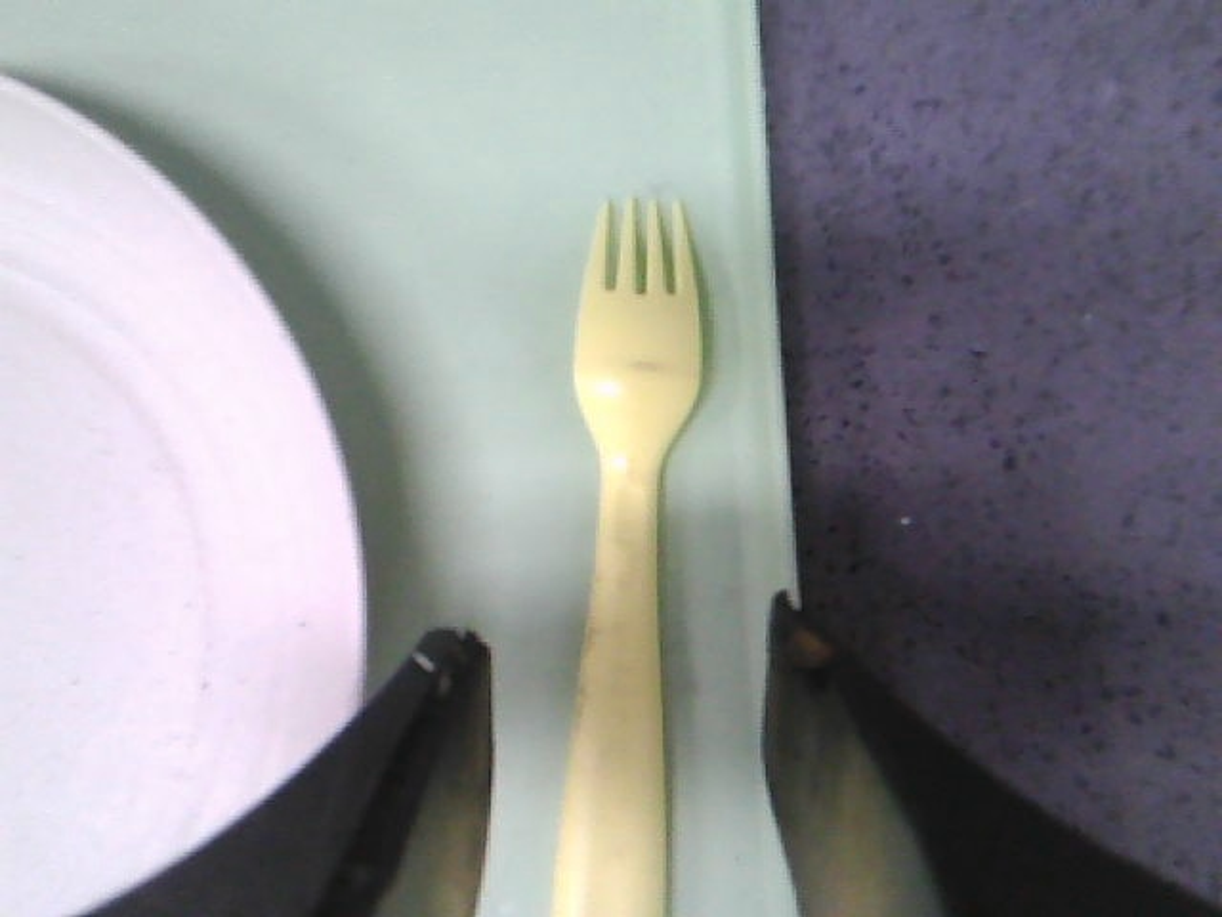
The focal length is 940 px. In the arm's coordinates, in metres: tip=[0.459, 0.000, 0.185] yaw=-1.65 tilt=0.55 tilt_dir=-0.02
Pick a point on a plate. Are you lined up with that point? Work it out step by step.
Plate: pixel (184, 616)
Going straight down, the gripper lands at: (638, 665)
Offset right in the picture ≈ -0.089 m
Offset up in the picture ≈ 0.011 m
Picture right, in the arm's axes = (cos(yaw), sin(yaw)) = (cos(-1.65), sin(-1.65)) = (-0.079, -0.997)
Picture up, in the arm's axes = (-sin(yaw), cos(yaw)) = (0.997, -0.079)
Move = offset right · picture right + offset up · picture up = -0.089 · (-0.079, -0.997) + 0.011 · (0.997, -0.079) = (0.018, 0.088) m
New position = tip + move = (0.459, 0.000) + (0.018, 0.088) = (0.477, 0.088) m
Length of the move = √(0.018² + 0.088²) = 0.090 m
Lined up (within 0.02 m)? 0.090 ≥ 0.02, so no
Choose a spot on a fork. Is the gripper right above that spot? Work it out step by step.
Fork: pixel (638, 333)
Going straight down, the gripper lands at: (638, 665)
Offset right in the picture ≈ 0.002 m
Offset up in the picture ≈ 0.065 m
Picture right, in the arm's axes = (cos(yaw), sin(yaw)) = (cos(-1.65), sin(-1.65)) = (-0.079, -0.997)
Picture up, in the arm's axes = (-sin(yaw), cos(yaw)) = (0.997, -0.079)
Move = offset right · picture right + offset up · picture up = 0.002 · (-0.079, -0.997) + 0.065 · (0.997, -0.079) = (0.065, -0.007) m
New position = tip + move = (0.459, 0.000) + (0.065, -0.007) = (0.524, -0.007) m
Length of the move = √(0.065² + (-0.007)²) = 0.065 m
Lined up (within 0.02 m)? 0.065 ≥ 0.02, so no
